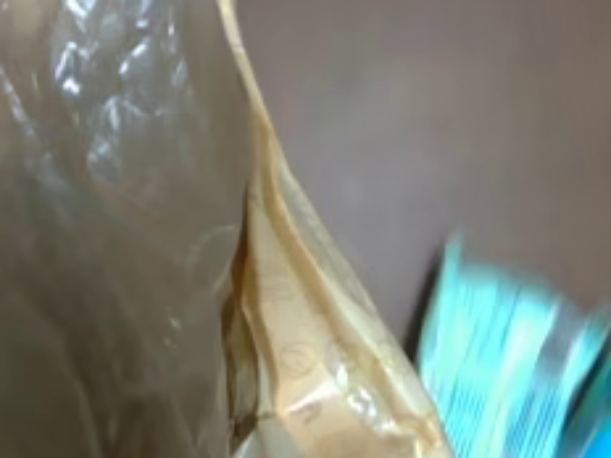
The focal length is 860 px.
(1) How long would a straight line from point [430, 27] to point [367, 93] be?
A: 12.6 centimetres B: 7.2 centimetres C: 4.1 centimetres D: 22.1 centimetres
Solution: C
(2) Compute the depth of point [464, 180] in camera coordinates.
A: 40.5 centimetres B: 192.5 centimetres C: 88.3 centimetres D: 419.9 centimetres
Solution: A
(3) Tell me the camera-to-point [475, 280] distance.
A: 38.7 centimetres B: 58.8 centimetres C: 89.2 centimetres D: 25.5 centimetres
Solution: A
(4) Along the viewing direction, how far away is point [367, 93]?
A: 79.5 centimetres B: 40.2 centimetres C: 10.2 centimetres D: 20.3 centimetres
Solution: B
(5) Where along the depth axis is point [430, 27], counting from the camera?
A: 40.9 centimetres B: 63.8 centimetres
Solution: A
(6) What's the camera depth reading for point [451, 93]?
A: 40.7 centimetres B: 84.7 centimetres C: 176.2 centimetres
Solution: A
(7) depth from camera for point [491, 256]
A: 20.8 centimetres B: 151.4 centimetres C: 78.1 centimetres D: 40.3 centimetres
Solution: D
